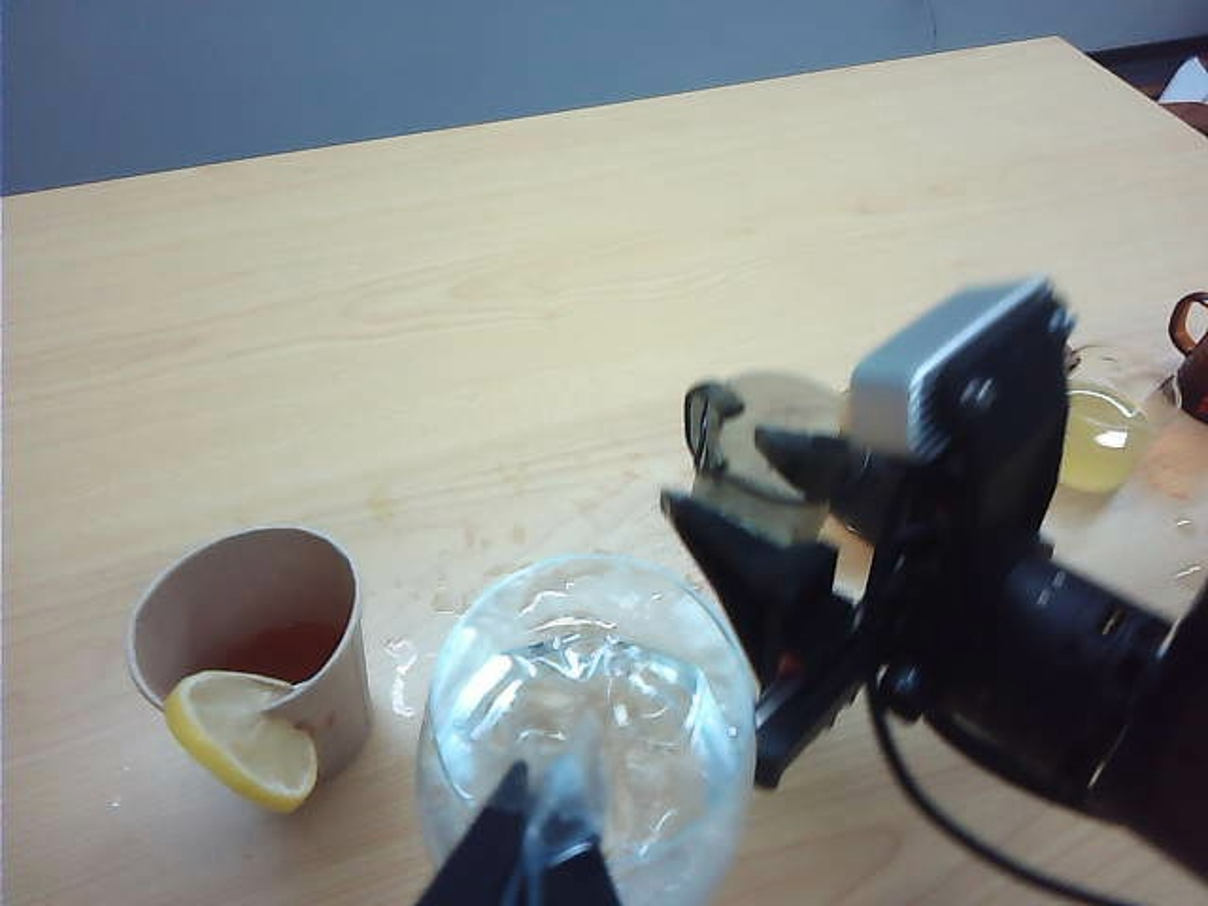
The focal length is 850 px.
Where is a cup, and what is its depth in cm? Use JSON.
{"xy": [261, 603], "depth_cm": 33.9}
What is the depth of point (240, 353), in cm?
50.3
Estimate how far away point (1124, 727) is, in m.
0.223
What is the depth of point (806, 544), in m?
0.272
